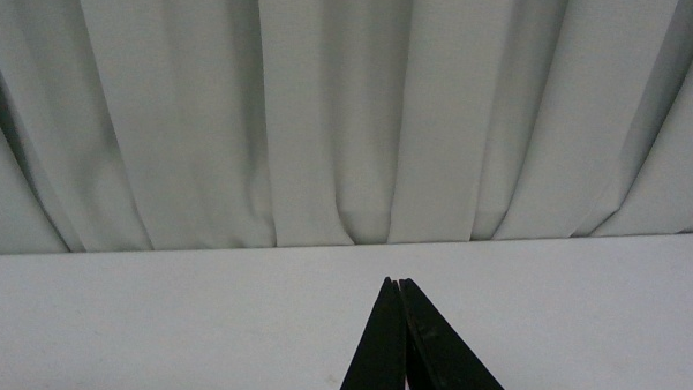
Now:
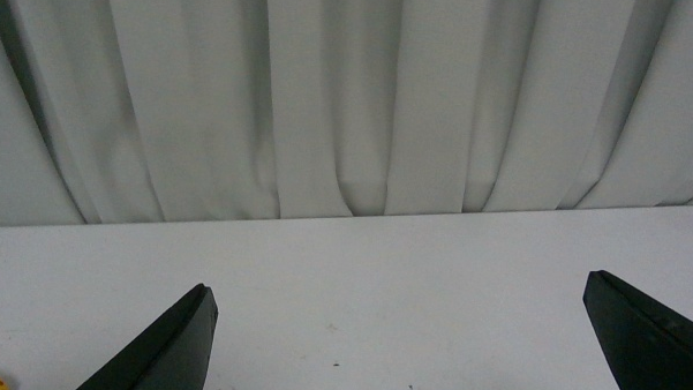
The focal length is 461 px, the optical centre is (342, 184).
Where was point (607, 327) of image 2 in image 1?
on the gripper
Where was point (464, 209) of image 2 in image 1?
[472, 237]
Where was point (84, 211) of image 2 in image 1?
[67, 239]
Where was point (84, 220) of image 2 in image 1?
[68, 249]
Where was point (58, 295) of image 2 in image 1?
[34, 338]
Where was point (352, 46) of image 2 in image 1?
[354, 68]
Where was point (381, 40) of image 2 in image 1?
[386, 62]
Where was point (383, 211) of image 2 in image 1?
[386, 239]
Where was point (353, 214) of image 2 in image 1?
[354, 242]
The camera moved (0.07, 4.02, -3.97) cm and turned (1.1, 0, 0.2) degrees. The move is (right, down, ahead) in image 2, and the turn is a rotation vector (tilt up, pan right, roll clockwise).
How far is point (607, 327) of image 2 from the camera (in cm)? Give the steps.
Same point in image 1: it moves with the camera, so can't triangulate
Estimated depth ~ 9.0 cm
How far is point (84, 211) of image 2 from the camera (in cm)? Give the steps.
Same point in image 1: (67, 239)
Lens distortion: small
Without the rotation = (67, 239) rotated by (-1.1, 0, -0.2) degrees = (67, 249)
Parallax in y = 249 - 211 = 38 px
Pixels from centre = 249 - 184 = 65 px
Depth = (focal length * move down - pixels from centre * move ahead) / parallax = (461 * 4.02 - 65 * (-3.97)) / 38 = (1853.22 - (-258.05)) / 38 = 2111.27 / 38 = 55.6 cm
